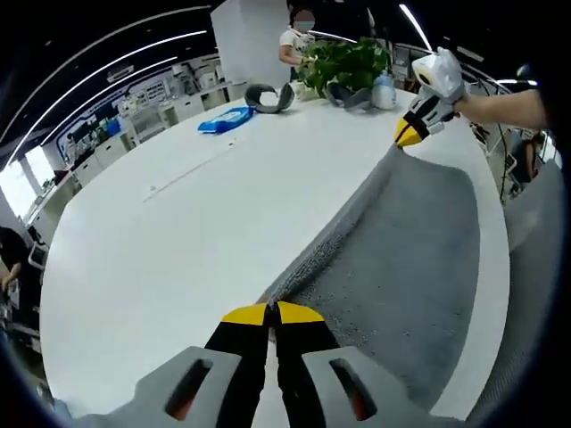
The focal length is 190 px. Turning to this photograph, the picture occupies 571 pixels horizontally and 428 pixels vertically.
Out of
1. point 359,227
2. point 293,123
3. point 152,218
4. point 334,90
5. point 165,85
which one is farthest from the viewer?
point 165,85

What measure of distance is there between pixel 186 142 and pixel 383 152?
524 millimetres

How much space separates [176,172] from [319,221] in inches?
12.48

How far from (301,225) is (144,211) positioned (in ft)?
0.883

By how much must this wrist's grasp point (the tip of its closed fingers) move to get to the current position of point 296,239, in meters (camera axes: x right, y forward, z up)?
(0.021, 0.073, 0.027)

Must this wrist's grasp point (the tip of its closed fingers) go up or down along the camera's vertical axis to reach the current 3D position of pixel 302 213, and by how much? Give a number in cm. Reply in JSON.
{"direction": "up", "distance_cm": 5.5}

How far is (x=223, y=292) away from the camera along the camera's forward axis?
0.536 feet

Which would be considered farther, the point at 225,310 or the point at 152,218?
the point at 152,218

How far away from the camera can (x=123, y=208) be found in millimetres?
297

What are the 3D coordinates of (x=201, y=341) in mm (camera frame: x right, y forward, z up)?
(-68, 128, -109)

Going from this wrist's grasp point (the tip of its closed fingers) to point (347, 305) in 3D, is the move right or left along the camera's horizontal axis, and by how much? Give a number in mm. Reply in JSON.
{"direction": "right", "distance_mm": 56}

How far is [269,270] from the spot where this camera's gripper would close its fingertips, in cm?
5.1

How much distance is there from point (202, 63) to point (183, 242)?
6.133 metres

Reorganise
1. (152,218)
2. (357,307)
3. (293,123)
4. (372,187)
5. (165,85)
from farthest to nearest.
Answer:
(165,85) > (293,123) > (152,218) > (372,187) > (357,307)

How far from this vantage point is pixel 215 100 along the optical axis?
3142 millimetres

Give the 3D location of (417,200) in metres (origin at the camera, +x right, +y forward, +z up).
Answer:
(0.182, 0.199, 0.022)

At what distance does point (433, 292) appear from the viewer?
11.7 centimetres

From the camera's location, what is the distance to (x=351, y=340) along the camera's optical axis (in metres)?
0.111

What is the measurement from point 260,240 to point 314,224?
0.063 metres

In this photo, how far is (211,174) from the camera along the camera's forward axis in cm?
31.8

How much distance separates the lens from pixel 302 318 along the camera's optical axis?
81 millimetres

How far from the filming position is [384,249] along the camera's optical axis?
0.523 feet

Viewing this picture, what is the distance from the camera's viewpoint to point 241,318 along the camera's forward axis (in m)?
0.083

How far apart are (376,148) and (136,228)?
0.461 meters

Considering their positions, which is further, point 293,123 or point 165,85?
point 165,85

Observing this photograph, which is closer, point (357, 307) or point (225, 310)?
point (357, 307)

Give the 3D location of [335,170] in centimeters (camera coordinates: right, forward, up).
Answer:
(8.6, 27.7, 7.2)
